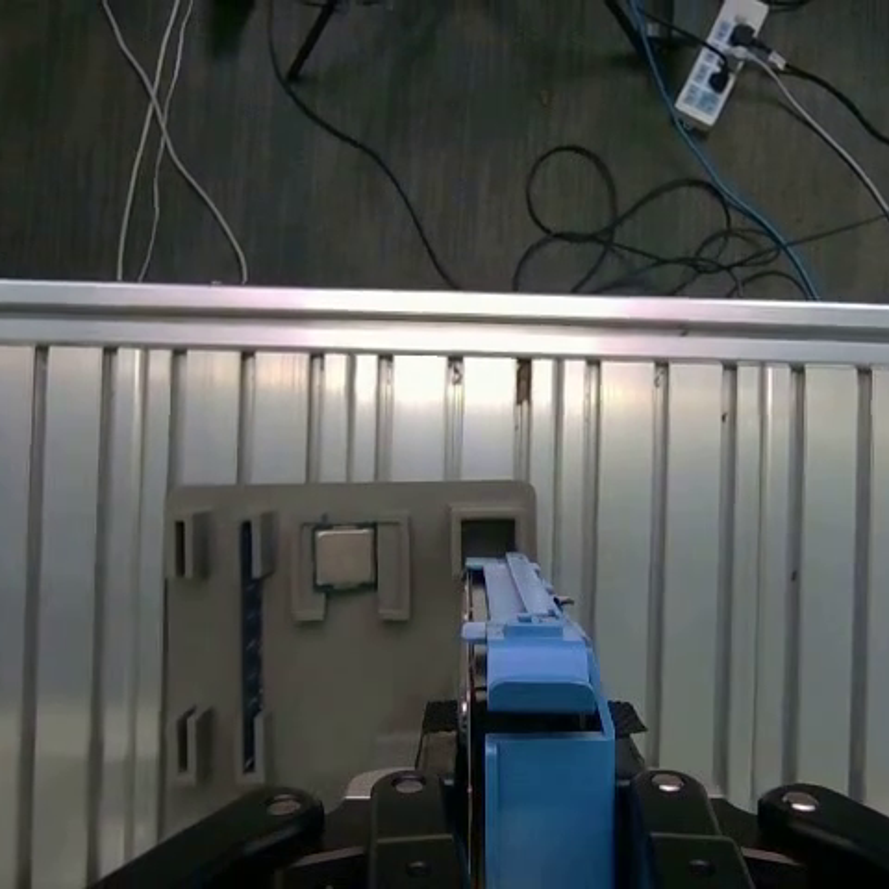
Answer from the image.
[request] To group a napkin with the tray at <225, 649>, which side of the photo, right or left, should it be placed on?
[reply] left
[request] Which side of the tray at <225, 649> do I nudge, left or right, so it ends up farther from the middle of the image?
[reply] right
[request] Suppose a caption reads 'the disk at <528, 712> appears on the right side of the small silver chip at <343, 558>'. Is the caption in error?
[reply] no
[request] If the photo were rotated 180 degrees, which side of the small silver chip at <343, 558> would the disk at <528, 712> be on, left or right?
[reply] left
